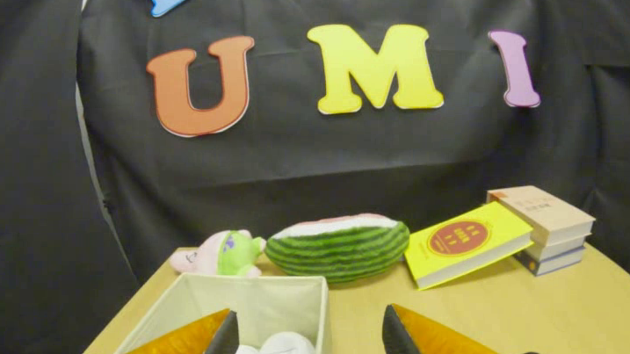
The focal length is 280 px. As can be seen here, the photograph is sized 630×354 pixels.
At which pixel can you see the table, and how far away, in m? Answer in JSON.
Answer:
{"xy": [529, 320], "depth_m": 0.327}

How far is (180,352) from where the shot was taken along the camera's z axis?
8.6 centimetres

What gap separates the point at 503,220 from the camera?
52.9cm

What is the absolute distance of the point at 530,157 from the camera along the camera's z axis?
0.767 meters

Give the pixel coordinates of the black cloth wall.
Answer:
(1,190)

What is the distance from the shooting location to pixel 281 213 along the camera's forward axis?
79.2cm

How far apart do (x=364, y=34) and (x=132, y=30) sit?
743 mm

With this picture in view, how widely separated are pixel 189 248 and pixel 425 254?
0.653m

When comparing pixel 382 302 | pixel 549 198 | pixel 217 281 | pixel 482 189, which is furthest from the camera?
pixel 482 189

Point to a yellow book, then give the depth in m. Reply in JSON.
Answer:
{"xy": [466, 242], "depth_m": 0.519}

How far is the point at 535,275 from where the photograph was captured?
0.441 metres

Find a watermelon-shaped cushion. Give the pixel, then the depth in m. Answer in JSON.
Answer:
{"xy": [340, 245], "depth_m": 0.505}

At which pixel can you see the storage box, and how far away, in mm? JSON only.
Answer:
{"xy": [300, 293], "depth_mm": 316}

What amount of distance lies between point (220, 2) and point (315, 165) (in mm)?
657

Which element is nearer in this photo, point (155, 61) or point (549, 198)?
point (549, 198)

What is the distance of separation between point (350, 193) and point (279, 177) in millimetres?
201

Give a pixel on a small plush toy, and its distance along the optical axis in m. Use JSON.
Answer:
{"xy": [221, 251], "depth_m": 0.526}

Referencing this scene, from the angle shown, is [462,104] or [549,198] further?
[462,104]

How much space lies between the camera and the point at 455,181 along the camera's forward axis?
785mm

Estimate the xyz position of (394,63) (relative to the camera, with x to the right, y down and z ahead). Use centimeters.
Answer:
(22.4, -37.0, 71.6)

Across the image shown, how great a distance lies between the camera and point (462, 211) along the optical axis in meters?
0.808

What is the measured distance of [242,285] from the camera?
321mm

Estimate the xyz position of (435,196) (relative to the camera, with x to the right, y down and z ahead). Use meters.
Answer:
(0.361, 0.061, 0.794)
